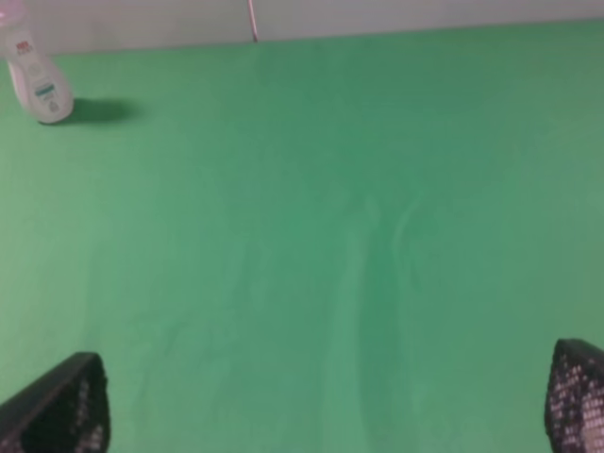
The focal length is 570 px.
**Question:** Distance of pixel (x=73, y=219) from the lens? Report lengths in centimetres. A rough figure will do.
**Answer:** About 49 centimeters

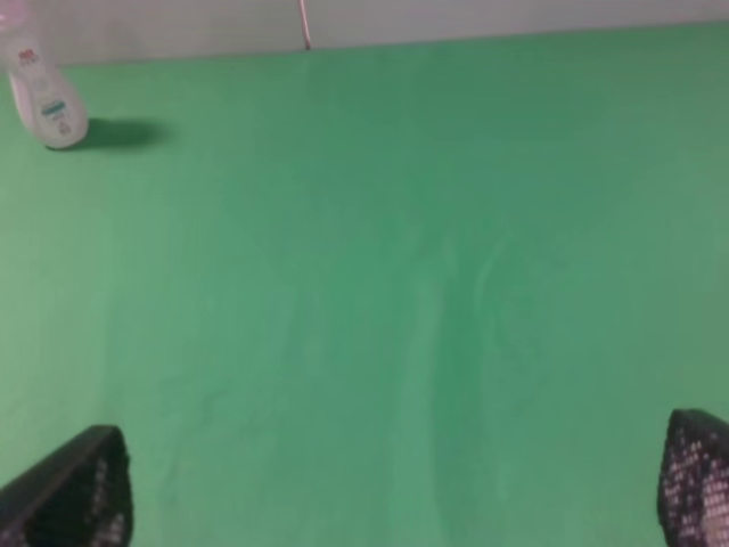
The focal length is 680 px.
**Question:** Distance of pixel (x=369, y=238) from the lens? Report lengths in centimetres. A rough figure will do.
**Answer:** About 49 centimeters

